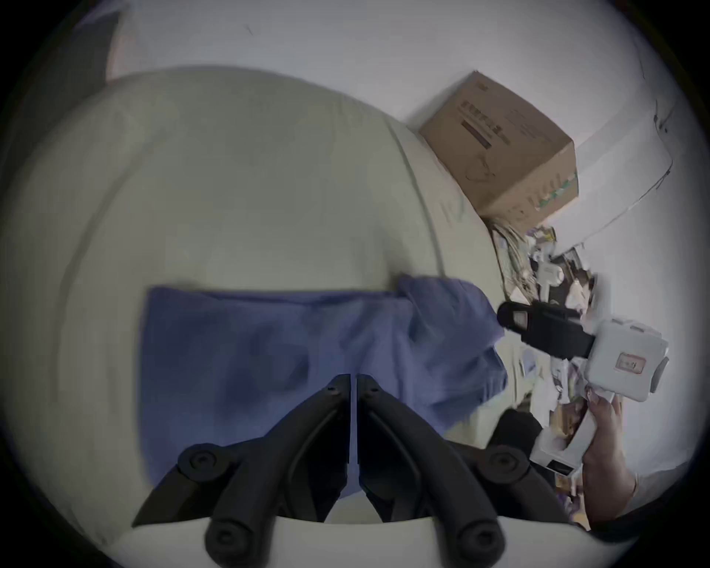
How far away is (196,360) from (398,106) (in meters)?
1.128

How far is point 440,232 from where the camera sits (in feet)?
1.279

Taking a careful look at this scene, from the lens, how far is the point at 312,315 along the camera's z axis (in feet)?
0.576

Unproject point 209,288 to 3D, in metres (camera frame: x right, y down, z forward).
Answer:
(-0.115, 0.003, 0.140)

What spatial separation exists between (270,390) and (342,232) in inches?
7.26

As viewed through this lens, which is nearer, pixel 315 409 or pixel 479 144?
pixel 315 409

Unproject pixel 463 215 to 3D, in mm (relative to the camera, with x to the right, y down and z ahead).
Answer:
(312, -200, 534)

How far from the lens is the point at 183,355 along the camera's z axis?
0.351 feet

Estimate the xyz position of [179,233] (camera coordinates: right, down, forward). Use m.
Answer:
(-0.156, -0.046, 0.140)

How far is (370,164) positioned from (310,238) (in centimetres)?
25.5

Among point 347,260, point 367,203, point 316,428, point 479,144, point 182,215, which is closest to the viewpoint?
point 316,428

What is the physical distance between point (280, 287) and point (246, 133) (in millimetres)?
261

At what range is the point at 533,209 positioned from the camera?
0.668m

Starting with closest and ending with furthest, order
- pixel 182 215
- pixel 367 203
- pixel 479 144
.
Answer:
pixel 182 215 < pixel 367 203 < pixel 479 144

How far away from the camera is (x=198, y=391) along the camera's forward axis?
10.2 cm

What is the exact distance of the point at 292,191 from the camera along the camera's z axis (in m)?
0.231

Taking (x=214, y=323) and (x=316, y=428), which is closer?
(x=316, y=428)

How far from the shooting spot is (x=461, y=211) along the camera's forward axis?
0.545m

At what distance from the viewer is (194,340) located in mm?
115

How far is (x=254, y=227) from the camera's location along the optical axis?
0.185 meters

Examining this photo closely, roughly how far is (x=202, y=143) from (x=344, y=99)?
635 millimetres

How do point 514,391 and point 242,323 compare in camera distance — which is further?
point 514,391

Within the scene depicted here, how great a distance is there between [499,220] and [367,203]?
0.640m
